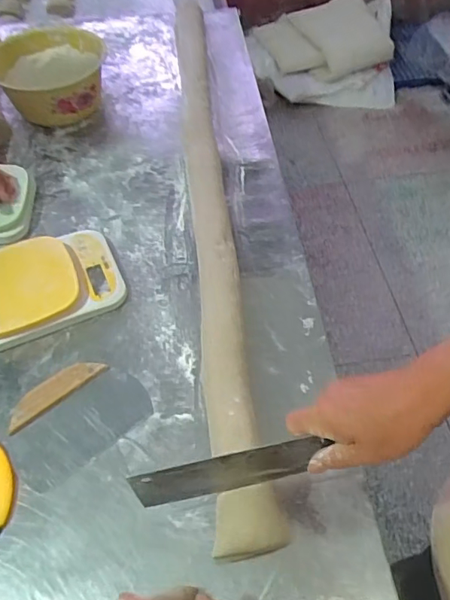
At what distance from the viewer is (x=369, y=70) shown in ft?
7.588

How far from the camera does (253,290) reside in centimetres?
69.0

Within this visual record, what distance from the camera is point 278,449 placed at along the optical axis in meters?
0.449

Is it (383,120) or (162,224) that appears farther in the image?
(383,120)

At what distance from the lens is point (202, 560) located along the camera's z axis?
0.498 m

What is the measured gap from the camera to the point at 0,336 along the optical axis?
639mm

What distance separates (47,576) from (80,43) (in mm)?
898

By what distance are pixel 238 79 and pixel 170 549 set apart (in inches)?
33.45

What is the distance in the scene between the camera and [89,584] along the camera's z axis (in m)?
0.495

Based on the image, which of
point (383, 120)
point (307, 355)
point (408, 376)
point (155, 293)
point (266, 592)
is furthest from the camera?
point (383, 120)

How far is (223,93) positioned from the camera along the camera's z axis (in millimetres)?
978

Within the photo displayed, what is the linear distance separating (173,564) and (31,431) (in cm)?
21.6

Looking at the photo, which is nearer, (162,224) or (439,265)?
(162,224)

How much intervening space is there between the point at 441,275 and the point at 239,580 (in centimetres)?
141.5

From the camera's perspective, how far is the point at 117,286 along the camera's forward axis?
0.694 metres

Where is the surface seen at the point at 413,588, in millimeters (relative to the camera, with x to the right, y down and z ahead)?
(336, 513, 895)

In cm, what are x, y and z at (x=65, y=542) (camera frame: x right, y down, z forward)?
(-16.1, 24.6, 51.7)

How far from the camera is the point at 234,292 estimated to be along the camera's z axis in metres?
0.653

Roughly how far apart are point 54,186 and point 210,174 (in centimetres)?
26.6

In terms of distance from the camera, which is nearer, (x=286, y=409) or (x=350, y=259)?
(x=286, y=409)

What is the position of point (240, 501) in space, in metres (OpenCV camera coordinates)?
(0.015, 0.201, 0.506)

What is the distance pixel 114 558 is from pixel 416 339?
4.058 feet

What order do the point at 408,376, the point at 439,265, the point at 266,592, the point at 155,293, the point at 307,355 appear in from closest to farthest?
the point at 408,376, the point at 266,592, the point at 307,355, the point at 155,293, the point at 439,265
